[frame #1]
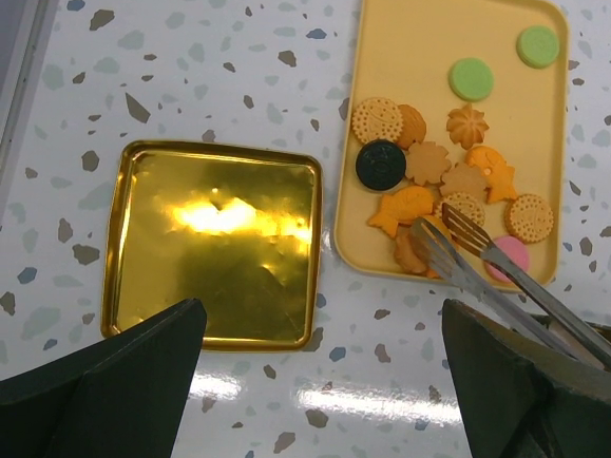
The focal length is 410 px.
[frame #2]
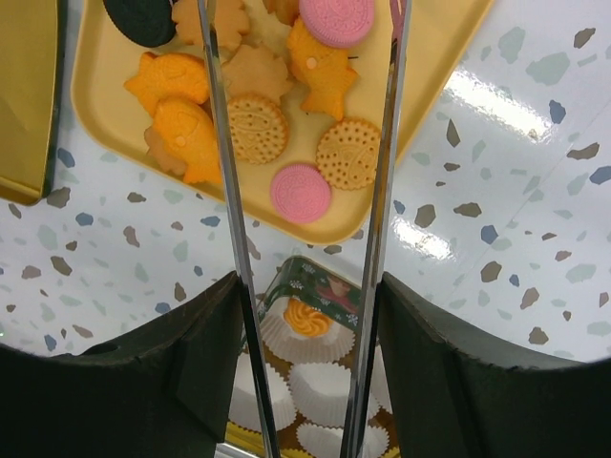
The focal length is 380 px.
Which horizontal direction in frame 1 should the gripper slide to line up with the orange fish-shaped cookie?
right

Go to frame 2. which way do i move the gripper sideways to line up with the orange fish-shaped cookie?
left

